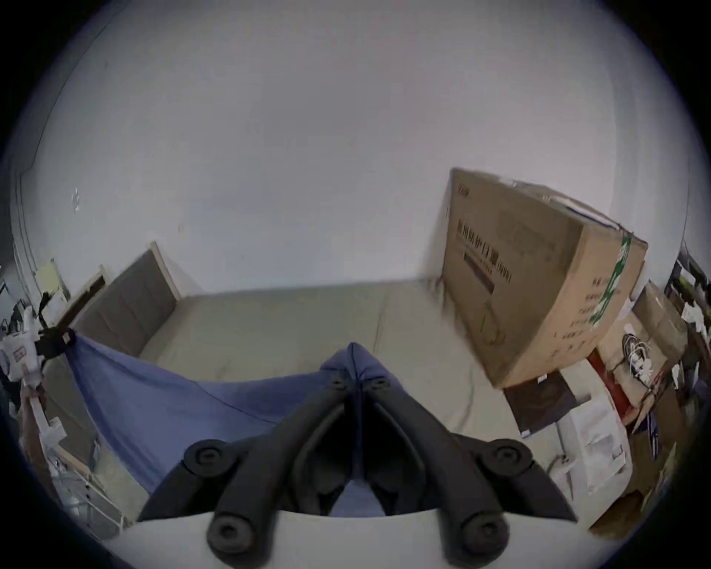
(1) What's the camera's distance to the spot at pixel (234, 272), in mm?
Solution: ~940 millimeters
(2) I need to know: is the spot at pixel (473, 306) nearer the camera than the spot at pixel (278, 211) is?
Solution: yes
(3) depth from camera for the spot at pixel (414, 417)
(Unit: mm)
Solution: ~65 millimeters
